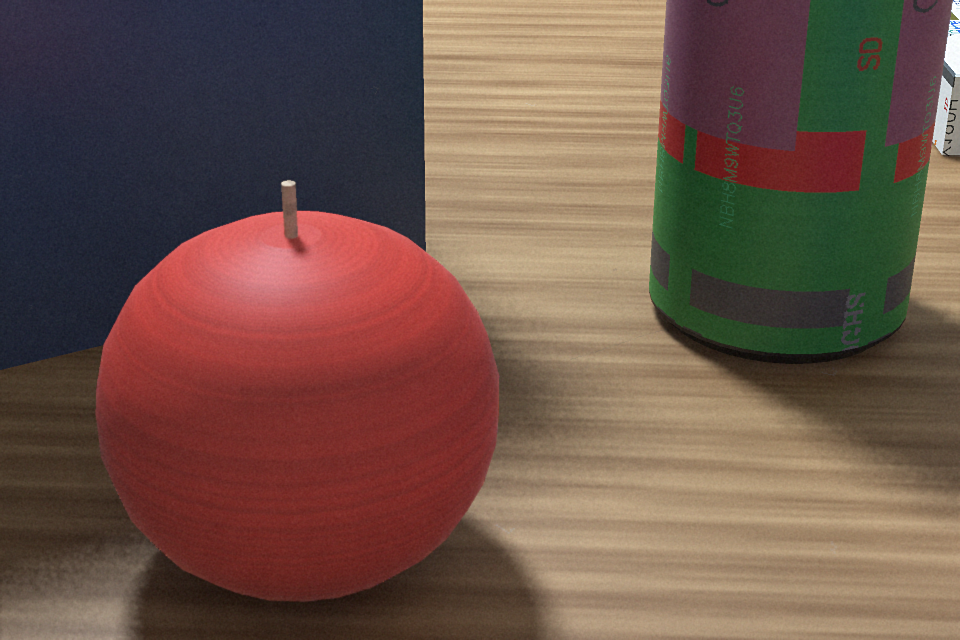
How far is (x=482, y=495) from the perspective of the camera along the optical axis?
336 mm

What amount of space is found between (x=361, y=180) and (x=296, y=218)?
13.1 cm

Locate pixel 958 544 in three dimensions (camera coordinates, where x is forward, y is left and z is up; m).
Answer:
(0.322, -0.097, -0.046)

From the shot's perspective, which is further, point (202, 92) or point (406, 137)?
point (406, 137)

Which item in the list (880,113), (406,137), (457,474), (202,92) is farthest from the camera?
(406,137)

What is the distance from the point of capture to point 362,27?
0.395m

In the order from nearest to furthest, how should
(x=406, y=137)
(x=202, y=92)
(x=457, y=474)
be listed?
(x=457, y=474) < (x=202, y=92) < (x=406, y=137)

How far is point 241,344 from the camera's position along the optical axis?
0.267 metres

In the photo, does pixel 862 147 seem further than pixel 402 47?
No

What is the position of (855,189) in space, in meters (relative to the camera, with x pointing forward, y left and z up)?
(0.363, -0.086, 0.030)

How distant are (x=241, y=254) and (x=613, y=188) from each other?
222 mm

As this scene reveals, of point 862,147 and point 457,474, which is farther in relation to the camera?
point 862,147

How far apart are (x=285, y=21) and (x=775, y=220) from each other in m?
0.127

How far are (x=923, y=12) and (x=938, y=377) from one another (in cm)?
8.9

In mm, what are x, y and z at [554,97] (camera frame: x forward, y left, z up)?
(556, -26, 78)

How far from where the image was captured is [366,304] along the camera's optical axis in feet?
0.897

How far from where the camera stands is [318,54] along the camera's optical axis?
0.391 metres

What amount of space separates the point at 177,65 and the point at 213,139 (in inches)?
0.84

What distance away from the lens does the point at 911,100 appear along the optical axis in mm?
359

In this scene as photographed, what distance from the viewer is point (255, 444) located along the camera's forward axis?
26.5 centimetres

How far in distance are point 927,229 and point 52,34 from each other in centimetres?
25.1

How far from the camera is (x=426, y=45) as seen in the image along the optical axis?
60.7 cm

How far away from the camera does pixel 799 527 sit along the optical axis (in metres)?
0.327
